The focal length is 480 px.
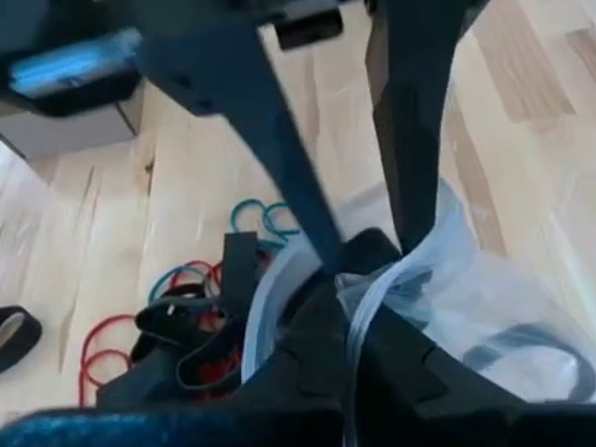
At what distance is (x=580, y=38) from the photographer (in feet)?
1.183

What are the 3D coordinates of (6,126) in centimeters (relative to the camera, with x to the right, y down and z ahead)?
(-22.6, -7.5, 36.6)

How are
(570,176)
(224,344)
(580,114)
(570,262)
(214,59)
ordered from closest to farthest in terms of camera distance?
(214,59) < (224,344) < (570,262) < (570,176) < (580,114)

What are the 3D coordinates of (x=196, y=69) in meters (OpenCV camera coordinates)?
(-0.024, -0.036, 0.112)

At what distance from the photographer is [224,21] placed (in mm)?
109

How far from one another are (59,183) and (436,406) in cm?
38.5

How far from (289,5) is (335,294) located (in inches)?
3.16

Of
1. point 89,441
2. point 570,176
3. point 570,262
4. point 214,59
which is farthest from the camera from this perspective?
point 570,176

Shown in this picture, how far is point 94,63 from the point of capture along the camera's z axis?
4.97 inches

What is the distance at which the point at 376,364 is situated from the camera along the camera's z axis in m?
0.073

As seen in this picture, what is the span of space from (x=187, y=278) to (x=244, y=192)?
74 mm

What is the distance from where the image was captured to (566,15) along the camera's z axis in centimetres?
37.7

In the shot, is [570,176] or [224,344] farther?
[570,176]

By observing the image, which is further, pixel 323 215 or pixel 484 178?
pixel 484 178

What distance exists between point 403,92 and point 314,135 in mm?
241

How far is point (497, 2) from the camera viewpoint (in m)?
0.401

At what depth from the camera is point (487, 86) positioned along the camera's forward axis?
35.2 cm

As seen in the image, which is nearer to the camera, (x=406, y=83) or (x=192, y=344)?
(x=406, y=83)

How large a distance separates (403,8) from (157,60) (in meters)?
0.059

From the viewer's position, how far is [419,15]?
0.111m

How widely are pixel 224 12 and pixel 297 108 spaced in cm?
26.8

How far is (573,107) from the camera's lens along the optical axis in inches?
12.88

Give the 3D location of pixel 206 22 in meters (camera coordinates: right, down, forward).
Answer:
(-0.021, -0.046, 0.109)
